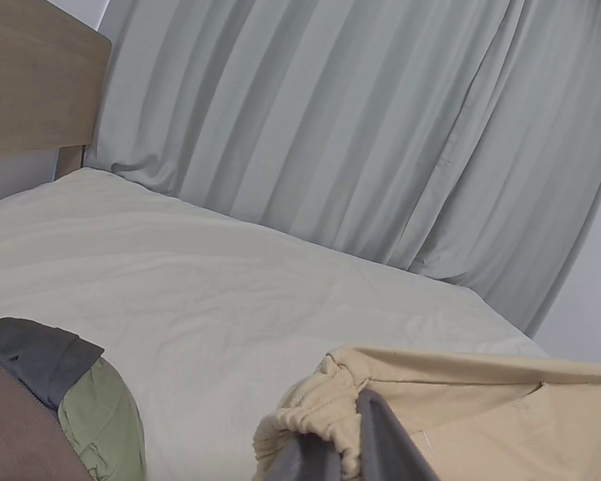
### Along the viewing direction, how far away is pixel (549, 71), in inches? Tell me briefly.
The photo places pixel (549, 71) at a depth of 40.8 inches.

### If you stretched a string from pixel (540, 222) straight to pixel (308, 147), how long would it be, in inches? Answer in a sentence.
A straight line from pixel (540, 222) to pixel (308, 147) would be 55.7 inches long.

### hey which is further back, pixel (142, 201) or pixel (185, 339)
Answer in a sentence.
Of the two, pixel (142, 201) and pixel (185, 339), the farther is pixel (142, 201).

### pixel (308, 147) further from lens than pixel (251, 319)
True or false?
True.

